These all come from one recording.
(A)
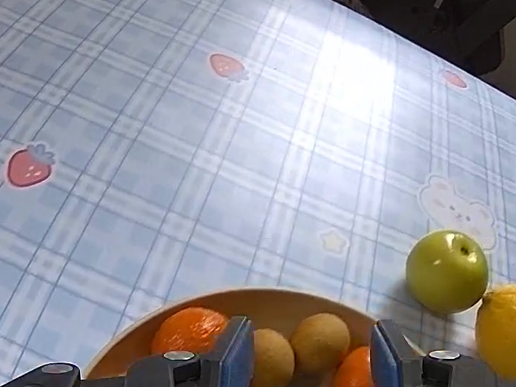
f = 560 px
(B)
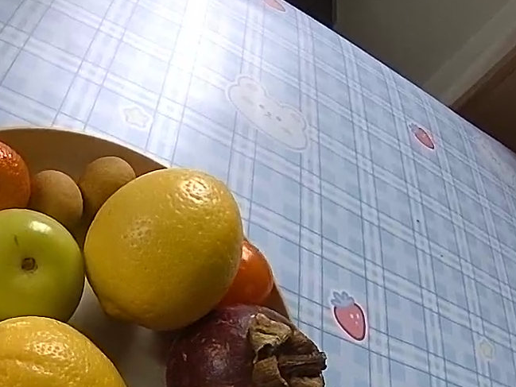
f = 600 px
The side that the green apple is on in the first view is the right.
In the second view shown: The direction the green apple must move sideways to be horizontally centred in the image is right.
